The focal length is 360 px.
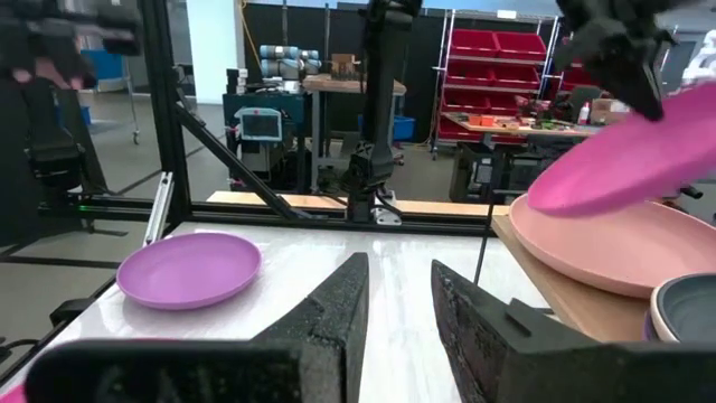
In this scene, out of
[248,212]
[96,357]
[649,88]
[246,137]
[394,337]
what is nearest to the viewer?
[96,357]

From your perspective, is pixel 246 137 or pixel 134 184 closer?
pixel 246 137

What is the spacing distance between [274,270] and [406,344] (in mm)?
237

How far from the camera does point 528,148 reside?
3.123 m

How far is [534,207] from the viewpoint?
361 mm

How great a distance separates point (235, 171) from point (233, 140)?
7.239 ft

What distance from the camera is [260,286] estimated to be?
52.5cm

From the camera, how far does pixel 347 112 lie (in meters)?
3.472

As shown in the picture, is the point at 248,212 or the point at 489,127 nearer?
the point at 248,212

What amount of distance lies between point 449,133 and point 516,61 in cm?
92.6

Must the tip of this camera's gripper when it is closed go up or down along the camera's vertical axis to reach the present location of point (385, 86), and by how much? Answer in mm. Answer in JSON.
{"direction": "up", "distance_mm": 218}

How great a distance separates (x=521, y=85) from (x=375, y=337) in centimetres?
373.7

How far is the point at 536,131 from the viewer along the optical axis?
9.392ft

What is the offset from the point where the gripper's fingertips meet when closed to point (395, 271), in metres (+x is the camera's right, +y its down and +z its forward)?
(0.048, 0.089, 0.466)

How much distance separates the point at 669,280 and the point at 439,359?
0.244 metres

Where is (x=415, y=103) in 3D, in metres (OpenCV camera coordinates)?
(0.616, -1.088, 3.925)

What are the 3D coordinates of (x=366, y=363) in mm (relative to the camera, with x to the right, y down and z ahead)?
(8, 179, 405)

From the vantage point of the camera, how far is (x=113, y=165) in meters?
3.439

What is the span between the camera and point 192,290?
50.2cm

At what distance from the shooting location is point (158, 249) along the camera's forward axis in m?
0.554

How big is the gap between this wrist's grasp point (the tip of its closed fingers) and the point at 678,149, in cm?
33.7

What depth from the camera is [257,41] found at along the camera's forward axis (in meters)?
3.773

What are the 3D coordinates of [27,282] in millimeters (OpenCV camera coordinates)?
(-1663, 395, 1797)

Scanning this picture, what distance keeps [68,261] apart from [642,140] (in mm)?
2503

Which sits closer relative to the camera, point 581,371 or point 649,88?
point 581,371

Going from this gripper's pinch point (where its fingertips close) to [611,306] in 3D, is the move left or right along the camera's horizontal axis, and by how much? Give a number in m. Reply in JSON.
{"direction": "right", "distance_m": 0.189}

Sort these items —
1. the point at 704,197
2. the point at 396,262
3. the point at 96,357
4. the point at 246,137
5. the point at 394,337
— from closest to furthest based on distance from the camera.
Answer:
the point at 96,357 → the point at 394,337 → the point at 396,262 → the point at 246,137 → the point at 704,197
